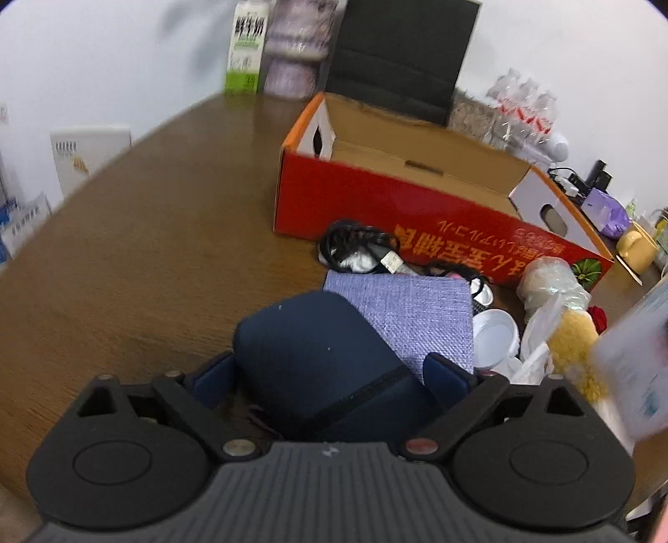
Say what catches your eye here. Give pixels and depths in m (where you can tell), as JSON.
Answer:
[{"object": "coiled black cable", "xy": [359, 247]}, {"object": "zip", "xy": [317, 355], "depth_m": 0.141}]

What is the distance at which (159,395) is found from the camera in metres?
0.079

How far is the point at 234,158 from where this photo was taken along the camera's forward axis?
13.08 inches

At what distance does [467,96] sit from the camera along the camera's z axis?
1.753 ft

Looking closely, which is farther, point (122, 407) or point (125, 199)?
point (125, 199)

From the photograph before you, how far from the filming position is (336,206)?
223 millimetres

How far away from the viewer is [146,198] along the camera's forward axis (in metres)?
0.249

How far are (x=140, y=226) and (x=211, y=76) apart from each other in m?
0.653

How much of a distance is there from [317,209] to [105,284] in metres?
0.165

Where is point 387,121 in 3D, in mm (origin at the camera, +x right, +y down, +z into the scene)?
(77, -220, 390)

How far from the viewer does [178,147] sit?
336 millimetres

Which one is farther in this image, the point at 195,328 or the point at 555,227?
the point at 555,227

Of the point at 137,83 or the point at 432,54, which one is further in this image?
the point at 137,83

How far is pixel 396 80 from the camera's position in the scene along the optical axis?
1.753 ft

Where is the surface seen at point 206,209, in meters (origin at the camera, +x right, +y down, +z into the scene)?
(-0.109, -0.061, 0.252)

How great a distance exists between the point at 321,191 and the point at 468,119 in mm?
551

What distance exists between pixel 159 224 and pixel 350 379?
0.200 m

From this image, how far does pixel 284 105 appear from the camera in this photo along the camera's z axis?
53.4 cm
